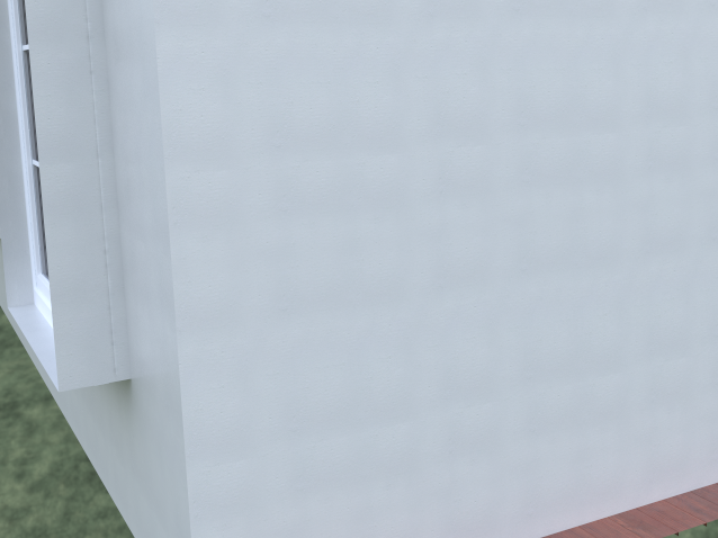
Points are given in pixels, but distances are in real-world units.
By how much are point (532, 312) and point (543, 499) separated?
728mm

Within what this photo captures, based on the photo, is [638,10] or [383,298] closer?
[383,298]

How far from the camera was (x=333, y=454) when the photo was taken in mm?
3415

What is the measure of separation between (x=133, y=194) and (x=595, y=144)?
1.69 m

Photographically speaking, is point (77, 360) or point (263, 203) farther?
point (77, 360)

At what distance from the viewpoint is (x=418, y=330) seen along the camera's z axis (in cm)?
348

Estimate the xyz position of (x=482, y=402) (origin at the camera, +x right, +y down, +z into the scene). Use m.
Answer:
(0.45, 0.48, 3.65)

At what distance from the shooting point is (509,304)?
3.63m

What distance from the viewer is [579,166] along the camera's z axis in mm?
3668

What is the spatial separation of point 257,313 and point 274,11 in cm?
95

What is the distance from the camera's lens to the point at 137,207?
3.37 m

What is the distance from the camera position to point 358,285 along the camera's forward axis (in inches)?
132

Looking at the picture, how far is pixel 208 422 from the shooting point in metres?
3.20

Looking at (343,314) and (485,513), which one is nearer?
(343,314)

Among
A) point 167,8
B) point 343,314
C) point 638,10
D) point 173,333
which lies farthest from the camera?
point 638,10

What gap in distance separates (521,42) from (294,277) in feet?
3.82

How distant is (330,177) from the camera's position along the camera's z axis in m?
3.23

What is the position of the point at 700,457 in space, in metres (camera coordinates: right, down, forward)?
(1.41, 0.78, 4.18)

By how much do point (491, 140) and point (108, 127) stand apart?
54.2 inches

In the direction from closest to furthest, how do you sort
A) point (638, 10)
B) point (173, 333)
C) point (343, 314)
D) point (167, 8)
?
point (167, 8)
point (173, 333)
point (343, 314)
point (638, 10)

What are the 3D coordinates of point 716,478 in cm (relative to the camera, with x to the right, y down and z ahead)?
(150, 88, 425)

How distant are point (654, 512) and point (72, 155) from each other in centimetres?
262

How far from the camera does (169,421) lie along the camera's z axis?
10.9 feet
